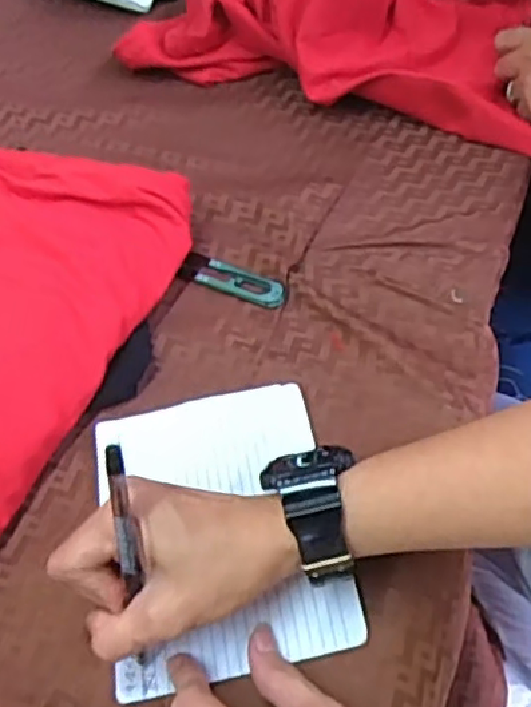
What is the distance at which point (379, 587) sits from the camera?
42.4 centimetres

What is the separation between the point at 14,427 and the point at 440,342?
0.27 meters

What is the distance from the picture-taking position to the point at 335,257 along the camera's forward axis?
0.56m

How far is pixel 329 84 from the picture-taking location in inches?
24.83

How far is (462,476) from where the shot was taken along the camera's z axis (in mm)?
363

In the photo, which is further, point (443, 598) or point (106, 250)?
point (106, 250)

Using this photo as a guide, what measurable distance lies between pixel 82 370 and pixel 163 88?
338 millimetres

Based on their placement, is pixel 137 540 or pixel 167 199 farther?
pixel 167 199

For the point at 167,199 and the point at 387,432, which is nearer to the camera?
the point at 387,432

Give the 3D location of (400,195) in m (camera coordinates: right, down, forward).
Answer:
(0.107, -0.125, 0.591)

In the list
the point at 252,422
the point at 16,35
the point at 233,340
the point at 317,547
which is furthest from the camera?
the point at 16,35

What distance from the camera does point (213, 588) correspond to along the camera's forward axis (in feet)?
1.22

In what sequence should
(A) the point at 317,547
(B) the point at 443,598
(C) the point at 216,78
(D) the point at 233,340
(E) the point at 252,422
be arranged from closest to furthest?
(A) the point at 317,547 < (B) the point at 443,598 < (E) the point at 252,422 < (D) the point at 233,340 < (C) the point at 216,78

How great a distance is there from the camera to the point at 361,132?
2.102 ft

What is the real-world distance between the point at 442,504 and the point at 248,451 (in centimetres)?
14.0

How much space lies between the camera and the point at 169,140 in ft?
2.16

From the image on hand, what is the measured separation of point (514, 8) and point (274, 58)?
220mm

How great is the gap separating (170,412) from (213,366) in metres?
0.04

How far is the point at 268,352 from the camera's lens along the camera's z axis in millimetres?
517

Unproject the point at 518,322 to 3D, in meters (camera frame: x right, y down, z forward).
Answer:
(0.273, -0.033, 0.815)

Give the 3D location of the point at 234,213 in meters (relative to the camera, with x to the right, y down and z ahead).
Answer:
(-0.024, -0.110, 0.592)

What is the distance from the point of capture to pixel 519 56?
0.59 m

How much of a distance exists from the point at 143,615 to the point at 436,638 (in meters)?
0.16
